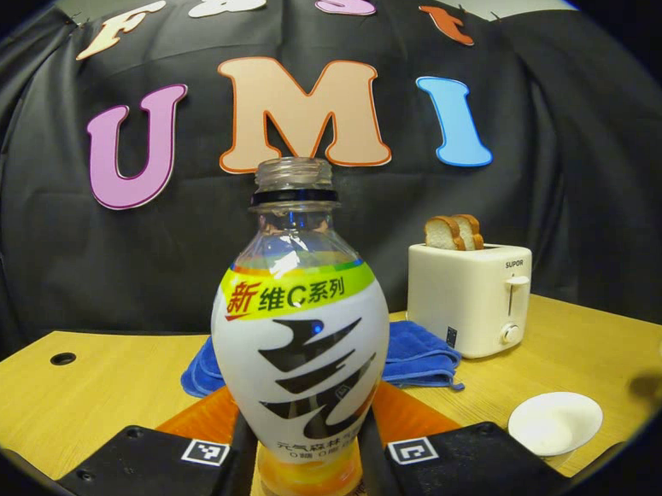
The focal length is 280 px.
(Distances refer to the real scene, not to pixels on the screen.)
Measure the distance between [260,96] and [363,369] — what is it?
670 millimetres

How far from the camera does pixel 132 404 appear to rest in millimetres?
223

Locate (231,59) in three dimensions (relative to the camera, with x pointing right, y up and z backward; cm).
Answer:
(-24.8, 56.5, -51.8)

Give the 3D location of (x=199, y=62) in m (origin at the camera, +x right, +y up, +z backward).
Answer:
(-0.337, 0.569, -0.507)

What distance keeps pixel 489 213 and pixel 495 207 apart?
0.098 ft

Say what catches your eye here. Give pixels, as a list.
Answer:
- uncapped water bottle (300, 351)
- open white teacup (556, 425)

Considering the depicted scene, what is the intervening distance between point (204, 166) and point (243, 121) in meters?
0.15

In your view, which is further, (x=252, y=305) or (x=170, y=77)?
(x=170, y=77)

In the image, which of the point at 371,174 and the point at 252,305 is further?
the point at 371,174

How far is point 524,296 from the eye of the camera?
1.148 ft

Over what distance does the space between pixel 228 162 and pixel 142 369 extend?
507mm

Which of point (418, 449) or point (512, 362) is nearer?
point (418, 449)

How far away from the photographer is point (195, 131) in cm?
54.1

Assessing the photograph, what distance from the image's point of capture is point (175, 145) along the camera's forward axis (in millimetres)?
539

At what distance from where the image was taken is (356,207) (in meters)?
0.65

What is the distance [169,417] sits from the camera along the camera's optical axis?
21.6cm

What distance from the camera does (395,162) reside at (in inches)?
25.93

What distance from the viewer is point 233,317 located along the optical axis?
0.07 m
